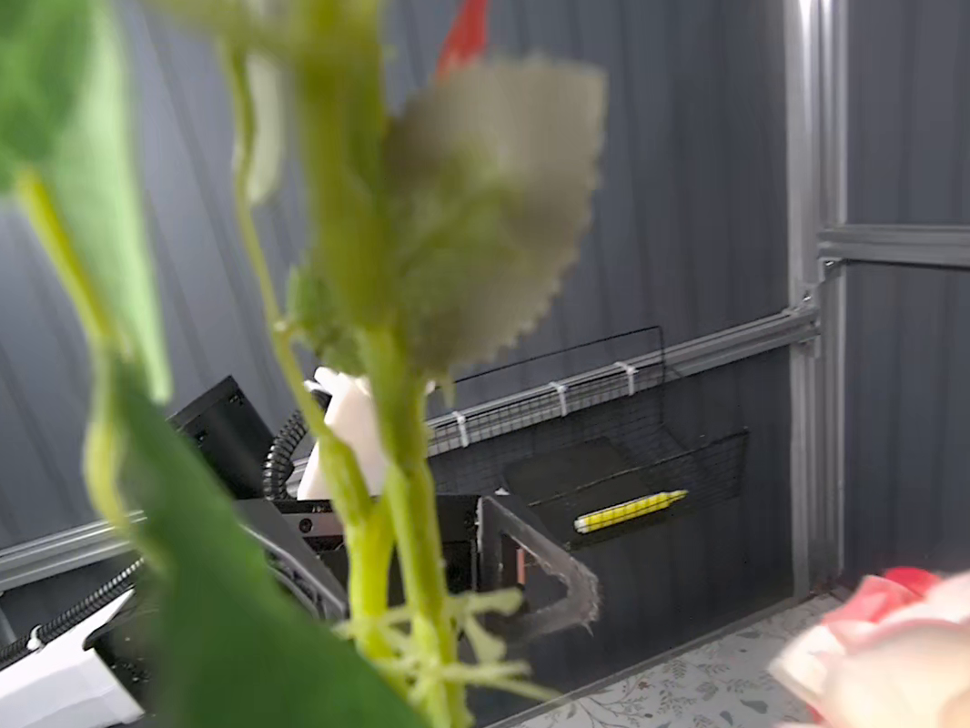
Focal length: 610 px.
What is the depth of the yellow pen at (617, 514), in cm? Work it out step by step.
Physical size: about 12.8 cm
Opposite edges: (574, 528), (687, 493)
Apparent size = sqrt((687 - 574)^2 + (528 - 493)^2) = 118 px
Depth = focal length * physical size / apparent size = 610 * 12.8 / 118 = 66.2 cm
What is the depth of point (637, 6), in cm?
64.7
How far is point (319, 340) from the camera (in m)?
0.071
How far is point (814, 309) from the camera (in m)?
0.784
